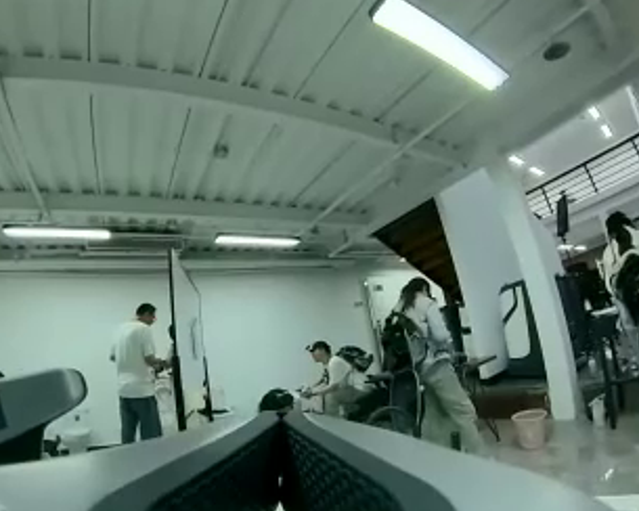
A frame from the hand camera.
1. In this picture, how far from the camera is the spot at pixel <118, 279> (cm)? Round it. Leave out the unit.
375
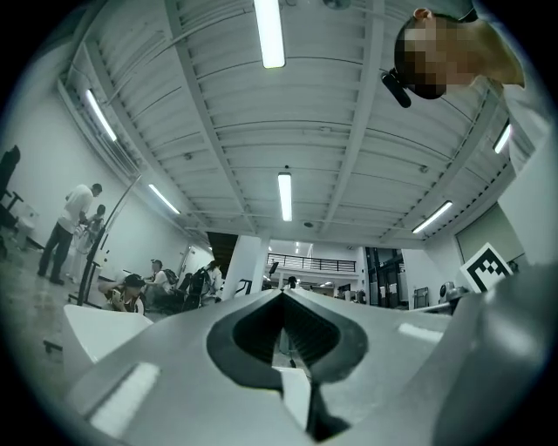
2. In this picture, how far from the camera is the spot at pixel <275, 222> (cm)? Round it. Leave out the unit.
345
